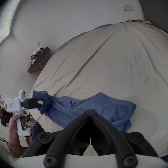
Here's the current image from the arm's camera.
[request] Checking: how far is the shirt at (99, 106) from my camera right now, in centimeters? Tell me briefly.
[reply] The shirt at (99, 106) appears at a camera distance of 21.9cm.
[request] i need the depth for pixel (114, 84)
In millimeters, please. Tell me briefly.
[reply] The estimated depth of pixel (114, 84) from the camera is 254mm.
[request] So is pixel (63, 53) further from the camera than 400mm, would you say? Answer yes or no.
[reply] yes
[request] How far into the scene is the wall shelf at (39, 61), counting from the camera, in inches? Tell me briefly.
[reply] The wall shelf at (39, 61) is at a depth of 51.6in.
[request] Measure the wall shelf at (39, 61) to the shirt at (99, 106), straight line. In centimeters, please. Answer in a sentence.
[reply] The direct distance between the wall shelf at (39, 61) and the shirt at (99, 106) works out to 168.4cm.
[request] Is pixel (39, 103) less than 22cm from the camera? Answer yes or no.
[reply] no
